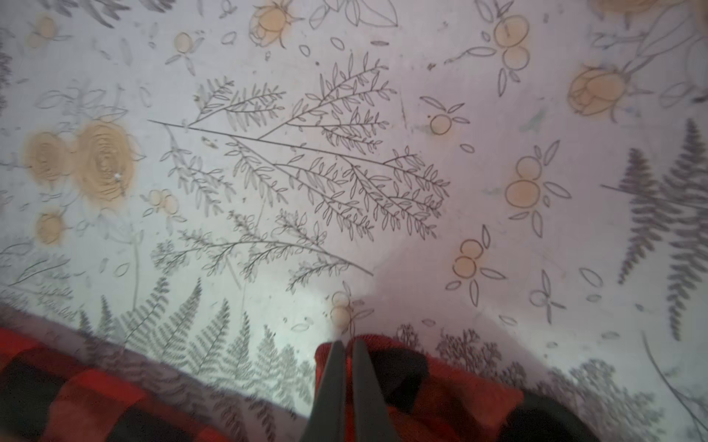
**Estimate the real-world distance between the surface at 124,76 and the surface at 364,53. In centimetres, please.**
13.0 cm

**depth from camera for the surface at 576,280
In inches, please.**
4.0 in

